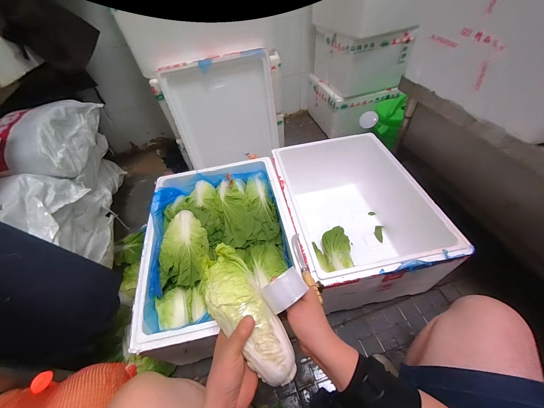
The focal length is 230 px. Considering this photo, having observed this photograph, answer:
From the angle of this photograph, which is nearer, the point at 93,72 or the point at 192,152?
the point at 192,152

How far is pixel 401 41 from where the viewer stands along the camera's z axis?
3.640 feet

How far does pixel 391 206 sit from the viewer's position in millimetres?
956

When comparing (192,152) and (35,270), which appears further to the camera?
(192,152)

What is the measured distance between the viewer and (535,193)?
55.7 centimetres

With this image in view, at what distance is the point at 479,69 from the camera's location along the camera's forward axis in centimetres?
55.9

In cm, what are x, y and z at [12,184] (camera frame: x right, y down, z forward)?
(-63.9, -4.7, 56.7)

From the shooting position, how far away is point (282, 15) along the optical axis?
1.291 m

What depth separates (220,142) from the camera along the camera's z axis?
108.7 cm

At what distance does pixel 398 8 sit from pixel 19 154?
4.836ft

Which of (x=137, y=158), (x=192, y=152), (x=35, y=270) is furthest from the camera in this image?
(x=137, y=158)

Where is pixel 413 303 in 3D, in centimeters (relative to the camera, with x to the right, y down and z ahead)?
(50.8, 35.7, 82.7)

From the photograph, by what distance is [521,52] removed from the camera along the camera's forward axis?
0.491m

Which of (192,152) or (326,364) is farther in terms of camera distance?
(192,152)

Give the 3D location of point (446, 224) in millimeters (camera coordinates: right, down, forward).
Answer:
(510, 59, 677)

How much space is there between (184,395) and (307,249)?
408 mm

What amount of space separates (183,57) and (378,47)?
892 millimetres

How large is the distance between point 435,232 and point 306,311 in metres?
0.603

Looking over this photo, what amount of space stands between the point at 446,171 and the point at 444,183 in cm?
4.7

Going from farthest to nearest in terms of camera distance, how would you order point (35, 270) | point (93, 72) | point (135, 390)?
1. point (93, 72)
2. point (35, 270)
3. point (135, 390)

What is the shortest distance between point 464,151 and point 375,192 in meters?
0.372

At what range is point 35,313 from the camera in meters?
0.488

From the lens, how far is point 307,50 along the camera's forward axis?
141.7cm
